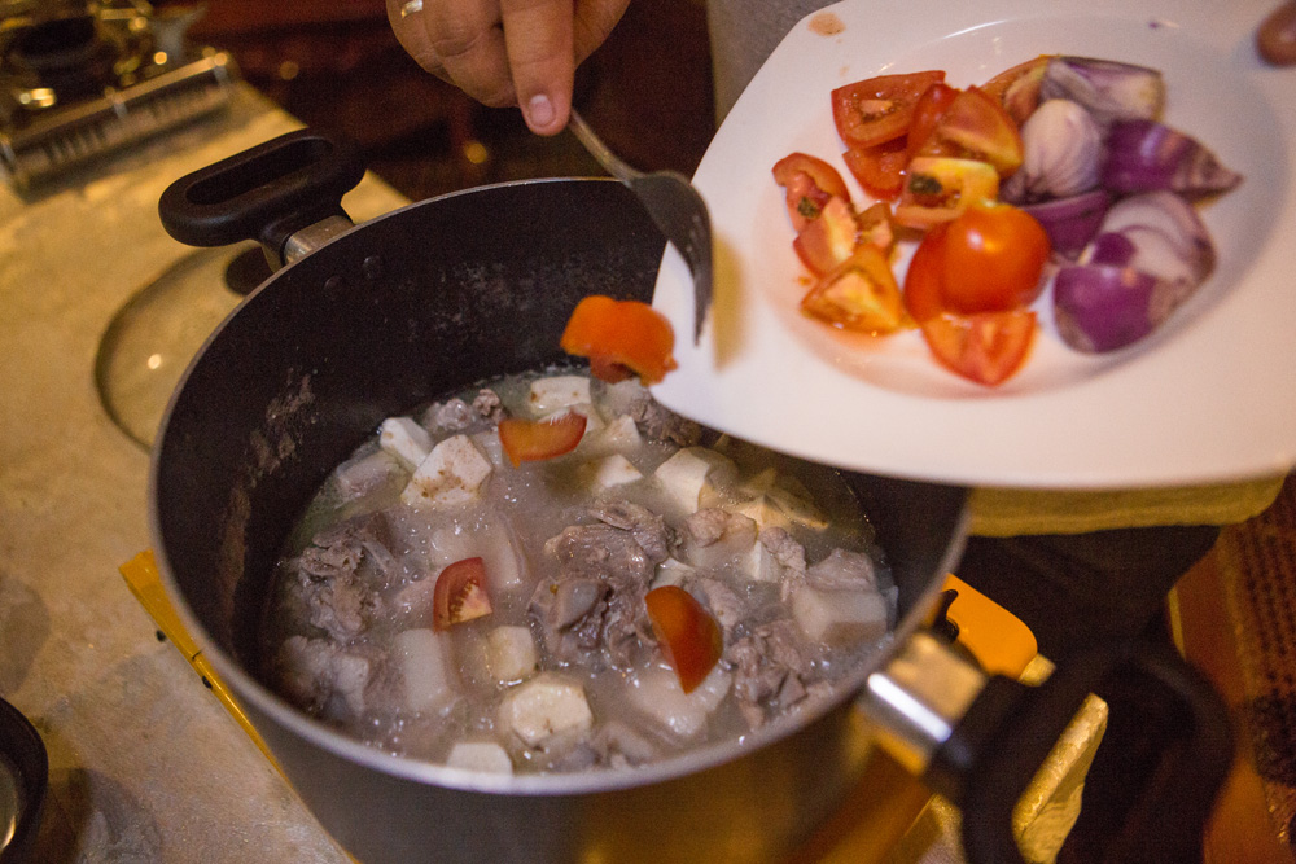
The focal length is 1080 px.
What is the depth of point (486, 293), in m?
0.562
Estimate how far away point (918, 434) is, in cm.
33.7
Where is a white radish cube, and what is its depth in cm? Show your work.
Pixel: (840, 614)
Endpoints: (792, 609), (888, 621)
Size in pixels = sqrt((888 - 792)**2 + (621 - 609)**2) = 97 px
Physical size ~ 4.0 cm
Distance from the camera = focal length * physical size / size in pixels = 1080 * 4.0 / 97 = 44.5 cm
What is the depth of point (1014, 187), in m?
0.399
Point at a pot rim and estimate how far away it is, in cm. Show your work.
Pixel: (498, 780)
Endpoints: (154, 540), (835, 709)
Size in pixels = sqrt((835 - 154)**2 + (709 - 540)**2) = 702 px
Physical size ~ 19.7 cm
Distance from the camera = focal length * physical size / size in pixels = 1080 * 19.7 / 702 = 30.3 cm
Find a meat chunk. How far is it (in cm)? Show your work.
Pixel: (595, 597)
Endpoints: (591, 665), (600, 523)
Size in pixels = sqrt((600 - 591)**2 + (665 - 523)**2) = 142 px
Physical size ~ 5.9 cm
Distance from the camera = focal length * physical size / size in pixels = 1080 * 5.9 / 142 = 44.9 cm
